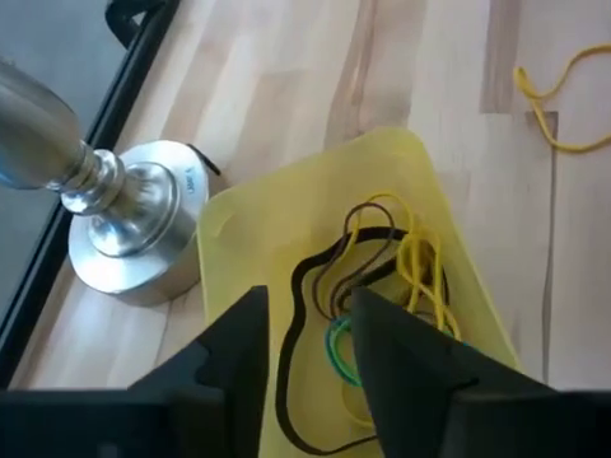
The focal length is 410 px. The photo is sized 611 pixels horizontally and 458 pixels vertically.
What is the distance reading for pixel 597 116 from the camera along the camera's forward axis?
250mm

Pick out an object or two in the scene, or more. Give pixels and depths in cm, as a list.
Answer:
- yellow bin [442,209]: 19.7 cm

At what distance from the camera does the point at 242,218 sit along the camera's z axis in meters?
0.246

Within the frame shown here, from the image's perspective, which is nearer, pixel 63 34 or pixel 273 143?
pixel 273 143

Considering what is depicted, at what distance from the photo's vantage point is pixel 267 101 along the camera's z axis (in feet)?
1.130

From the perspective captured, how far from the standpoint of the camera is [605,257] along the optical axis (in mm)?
219

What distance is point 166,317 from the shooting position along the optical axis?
29.0cm

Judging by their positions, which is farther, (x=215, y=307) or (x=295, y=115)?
(x=295, y=115)

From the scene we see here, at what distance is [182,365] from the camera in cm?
6.3

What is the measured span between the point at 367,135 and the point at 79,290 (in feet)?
0.873

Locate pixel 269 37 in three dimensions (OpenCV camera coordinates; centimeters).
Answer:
(-3.4, -17.6, 37.7)

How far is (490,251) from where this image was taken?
238 millimetres

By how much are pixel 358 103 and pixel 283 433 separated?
0.751 feet

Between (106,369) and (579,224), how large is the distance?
1.033ft

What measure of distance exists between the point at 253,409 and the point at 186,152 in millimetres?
257

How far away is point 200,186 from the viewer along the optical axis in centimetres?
28.9

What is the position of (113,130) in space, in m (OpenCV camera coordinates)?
(-0.187, -0.096, 0.387)

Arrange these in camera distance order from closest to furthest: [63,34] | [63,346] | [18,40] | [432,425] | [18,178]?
[432,425] < [18,178] < [63,346] < [63,34] < [18,40]
